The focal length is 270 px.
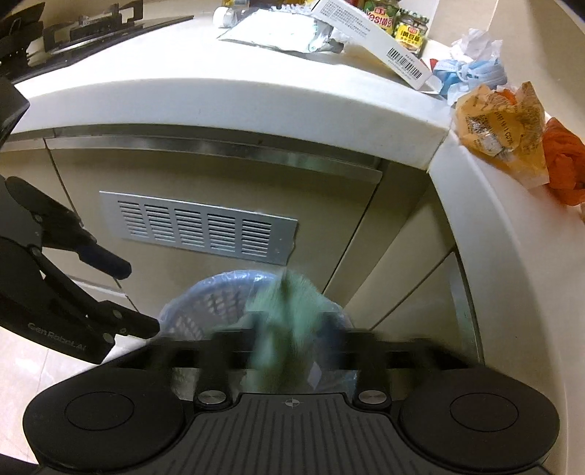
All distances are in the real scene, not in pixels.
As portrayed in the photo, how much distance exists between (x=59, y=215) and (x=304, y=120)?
19.0cm

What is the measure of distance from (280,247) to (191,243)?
0.106 metres

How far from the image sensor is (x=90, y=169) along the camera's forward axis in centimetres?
22.2

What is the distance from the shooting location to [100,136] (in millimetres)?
189

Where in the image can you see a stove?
(91,22)

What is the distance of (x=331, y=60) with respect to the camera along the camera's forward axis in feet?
0.662

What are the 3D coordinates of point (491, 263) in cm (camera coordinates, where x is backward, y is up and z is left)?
(-10.2, -0.5, -9.4)

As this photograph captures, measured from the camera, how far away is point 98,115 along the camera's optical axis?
15.3cm

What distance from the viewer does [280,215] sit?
10.23 inches

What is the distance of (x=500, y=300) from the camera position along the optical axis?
3.60 inches

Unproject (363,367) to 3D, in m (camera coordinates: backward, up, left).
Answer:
(-0.069, -0.032, -0.020)

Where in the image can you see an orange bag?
(562, 161)

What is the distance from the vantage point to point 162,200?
0.255m

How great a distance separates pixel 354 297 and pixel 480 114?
0.287 meters

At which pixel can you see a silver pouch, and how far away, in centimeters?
[278, 33], 19.3 centimeters

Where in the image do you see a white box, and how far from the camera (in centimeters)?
[369, 33], 16.9 centimeters

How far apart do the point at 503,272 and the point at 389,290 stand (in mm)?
172

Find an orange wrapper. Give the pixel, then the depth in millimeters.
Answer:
(494,124), 115 millimeters

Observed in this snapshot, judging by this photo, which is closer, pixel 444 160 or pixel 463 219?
pixel 463 219

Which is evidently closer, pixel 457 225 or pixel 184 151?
pixel 457 225

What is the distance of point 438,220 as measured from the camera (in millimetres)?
192

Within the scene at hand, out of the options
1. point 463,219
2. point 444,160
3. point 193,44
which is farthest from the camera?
point 193,44
